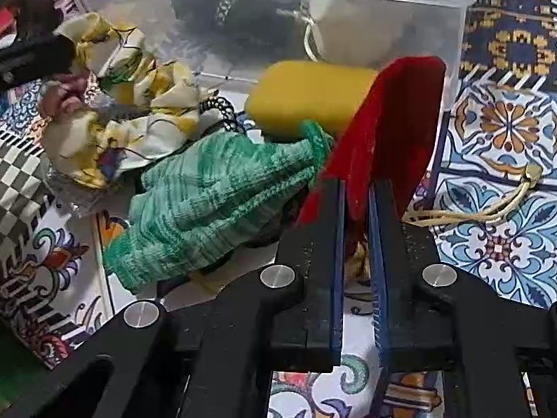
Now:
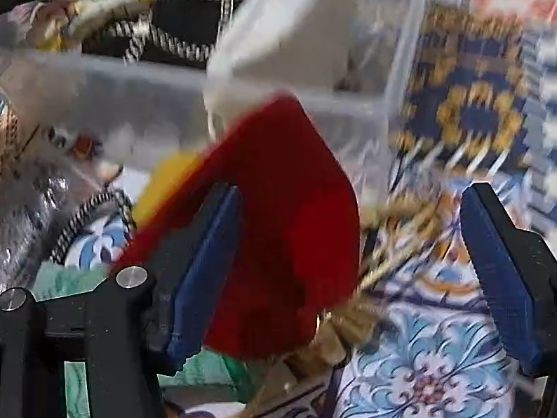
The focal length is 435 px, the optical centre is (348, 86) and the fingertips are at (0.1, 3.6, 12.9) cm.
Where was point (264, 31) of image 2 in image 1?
out of view
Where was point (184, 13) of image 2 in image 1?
out of view
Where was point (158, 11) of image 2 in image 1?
out of view
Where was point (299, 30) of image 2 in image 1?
out of view
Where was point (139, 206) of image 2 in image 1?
[254, 108]
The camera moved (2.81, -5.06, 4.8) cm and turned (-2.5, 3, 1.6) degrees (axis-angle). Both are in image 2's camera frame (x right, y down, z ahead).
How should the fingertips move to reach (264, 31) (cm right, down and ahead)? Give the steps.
In image 1: out of view, so can't triangulate
Depth by eye ≈ 16.0 cm
Right of the camera = (x - centre x) * depth / focal length = (264 - 348) * 16.0 / 435 = -3.1 cm
Down from the camera = (y - centre y) * depth / focal length = (31 - 86) * 16.0 / 435 = -2.0 cm
From the fingertips = (right, down, depth) - fingertips = (-3.1, -2.0, 16.0) - (0.1, 3.6, 12.9) = (-3.2, -5.6, 3.1) cm
Would closing now pinch that exact spot? no
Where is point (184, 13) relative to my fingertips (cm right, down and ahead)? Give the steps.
In image 1: out of view, so can't triangulate
Depth by eye ≈ 23.5 cm
Right of the camera ≈ -9.4 cm
Down from the camera ≈ -4.2 cm
From the fingertips = (right, down, depth) - fingertips = (-9.4, -4.2, 23.5) - (0.1, 3.6, 12.9) = (-9.5, -7.8, 10.6) cm
Would closing now pinch that exact spot? no
